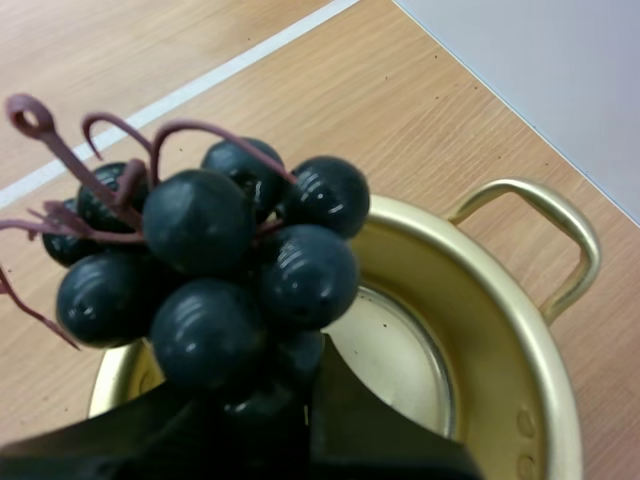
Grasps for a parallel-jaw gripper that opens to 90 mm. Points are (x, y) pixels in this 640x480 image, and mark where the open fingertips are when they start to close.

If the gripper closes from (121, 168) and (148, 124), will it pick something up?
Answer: Yes

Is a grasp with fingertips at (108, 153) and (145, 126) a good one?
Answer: Yes

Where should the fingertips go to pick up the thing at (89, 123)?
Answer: [[106, 155], [130, 115]]

